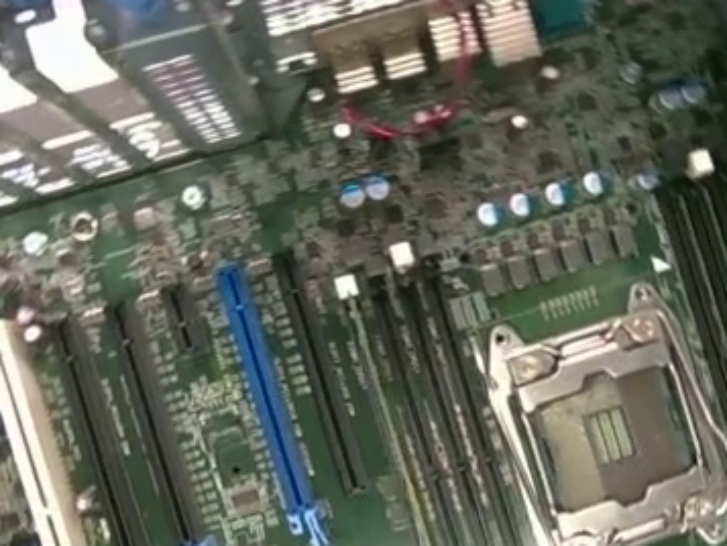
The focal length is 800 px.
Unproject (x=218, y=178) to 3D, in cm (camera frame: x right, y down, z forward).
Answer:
(-5.2, -3.5, 30.3)

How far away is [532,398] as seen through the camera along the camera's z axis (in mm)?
287

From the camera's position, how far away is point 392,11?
10.67 inches

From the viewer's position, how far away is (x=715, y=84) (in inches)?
11.99

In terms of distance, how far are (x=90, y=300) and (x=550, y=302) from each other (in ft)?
0.554

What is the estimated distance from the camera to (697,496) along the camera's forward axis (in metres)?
0.286

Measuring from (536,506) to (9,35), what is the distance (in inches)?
8.77

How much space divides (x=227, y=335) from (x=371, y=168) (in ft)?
0.267

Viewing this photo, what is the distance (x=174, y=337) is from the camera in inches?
11.41

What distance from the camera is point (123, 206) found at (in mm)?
302

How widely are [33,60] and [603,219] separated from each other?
0.652 feet

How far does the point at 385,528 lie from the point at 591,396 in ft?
0.297

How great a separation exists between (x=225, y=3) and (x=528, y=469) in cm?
18.8

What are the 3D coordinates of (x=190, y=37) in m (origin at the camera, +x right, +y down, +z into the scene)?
(-0.041, -0.056, 0.198)

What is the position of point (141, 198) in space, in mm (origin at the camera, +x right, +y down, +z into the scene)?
(-80, -27, 303)

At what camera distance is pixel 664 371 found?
0.292 meters

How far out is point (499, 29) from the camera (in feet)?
0.904

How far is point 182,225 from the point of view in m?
0.302
